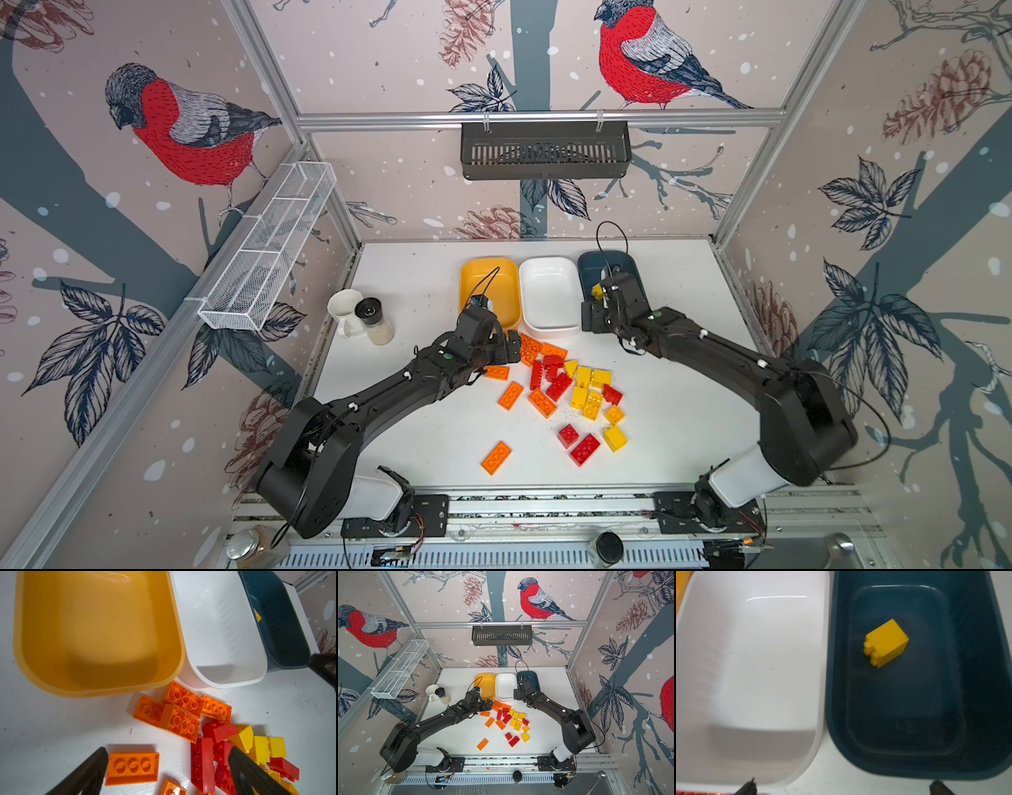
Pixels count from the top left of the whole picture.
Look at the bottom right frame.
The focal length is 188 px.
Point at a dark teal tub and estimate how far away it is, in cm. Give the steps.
Pixel: (996, 692)
Edges: (828, 657), (1010, 657)
Span in pixels = 1010 − 828 = 182 px
Physical span ≈ 16.5 cm
Depth = focal length × physical span ÷ span in pixels = 188 × 16.5 ÷ 182 = 17.0 cm
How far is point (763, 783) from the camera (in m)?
0.15
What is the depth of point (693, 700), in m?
0.21
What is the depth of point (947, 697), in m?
0.22
